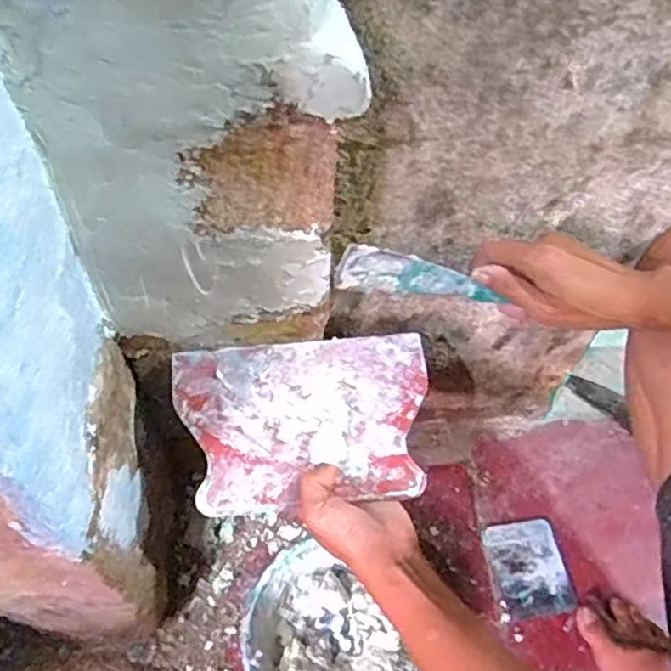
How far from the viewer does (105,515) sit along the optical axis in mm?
470

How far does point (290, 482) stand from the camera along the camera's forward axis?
1.638 ft

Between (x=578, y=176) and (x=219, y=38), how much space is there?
0.297 meters

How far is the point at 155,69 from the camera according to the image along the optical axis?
1.102 ft

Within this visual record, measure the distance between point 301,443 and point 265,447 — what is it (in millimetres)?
29

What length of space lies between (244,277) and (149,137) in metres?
0.134

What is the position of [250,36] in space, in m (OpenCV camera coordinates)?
(-0.043, -0.146, 0.330)

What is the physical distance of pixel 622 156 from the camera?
49.3 centimetres

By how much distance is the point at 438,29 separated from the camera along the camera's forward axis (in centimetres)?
39.5

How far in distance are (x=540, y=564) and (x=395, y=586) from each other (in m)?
0.353

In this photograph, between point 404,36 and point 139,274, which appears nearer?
point 404,36

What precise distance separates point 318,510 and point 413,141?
26.8 centimetres

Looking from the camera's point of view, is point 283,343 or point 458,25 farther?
point 283,343

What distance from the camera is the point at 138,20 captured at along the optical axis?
0.315 m

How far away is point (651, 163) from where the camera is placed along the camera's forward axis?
0.502 metres

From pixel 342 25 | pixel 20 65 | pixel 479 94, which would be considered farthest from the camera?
pixel 479 94

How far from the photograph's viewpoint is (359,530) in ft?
1.500

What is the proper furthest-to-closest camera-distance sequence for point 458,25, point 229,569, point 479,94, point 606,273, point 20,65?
point 229,569 > point 606,273 > point 479,94 > point 458,25 > point 20,65

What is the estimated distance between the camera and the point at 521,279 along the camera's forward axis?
0.490 metres

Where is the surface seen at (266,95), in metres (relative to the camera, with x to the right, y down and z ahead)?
(-0.038, -0.128, 0.357)

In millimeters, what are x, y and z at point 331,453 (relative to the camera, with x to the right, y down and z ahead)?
(-4, 95, 513)

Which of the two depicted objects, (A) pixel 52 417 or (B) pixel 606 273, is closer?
(A) pixel 52 417

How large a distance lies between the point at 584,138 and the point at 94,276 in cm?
35.6
